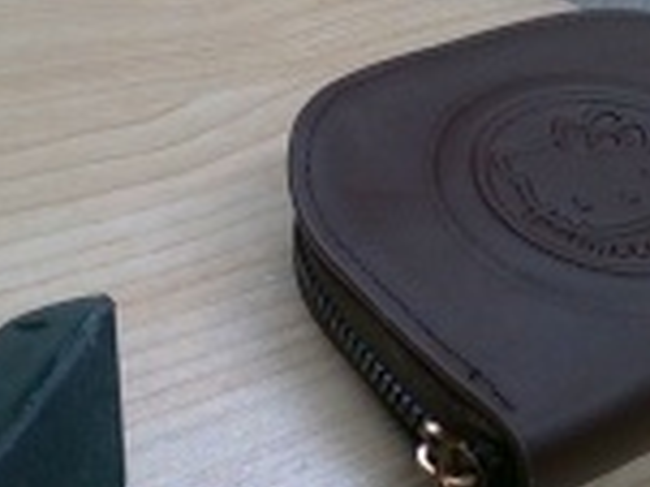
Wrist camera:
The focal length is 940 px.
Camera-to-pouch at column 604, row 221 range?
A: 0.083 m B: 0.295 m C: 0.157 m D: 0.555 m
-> C
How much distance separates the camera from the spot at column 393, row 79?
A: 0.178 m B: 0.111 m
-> A
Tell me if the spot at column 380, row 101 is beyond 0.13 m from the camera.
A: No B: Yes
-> B
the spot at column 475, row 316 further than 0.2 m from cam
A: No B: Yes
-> A
